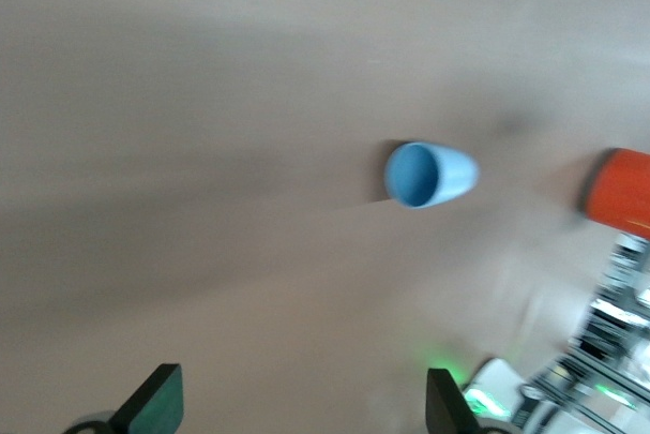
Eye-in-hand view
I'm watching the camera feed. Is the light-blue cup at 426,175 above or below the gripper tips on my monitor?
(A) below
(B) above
B
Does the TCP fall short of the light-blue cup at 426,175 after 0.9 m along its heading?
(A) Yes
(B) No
B
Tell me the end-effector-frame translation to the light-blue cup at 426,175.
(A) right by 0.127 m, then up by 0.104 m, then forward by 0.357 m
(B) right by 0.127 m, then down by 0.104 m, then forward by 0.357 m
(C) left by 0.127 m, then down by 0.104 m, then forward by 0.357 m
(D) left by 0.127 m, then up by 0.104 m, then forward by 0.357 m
A
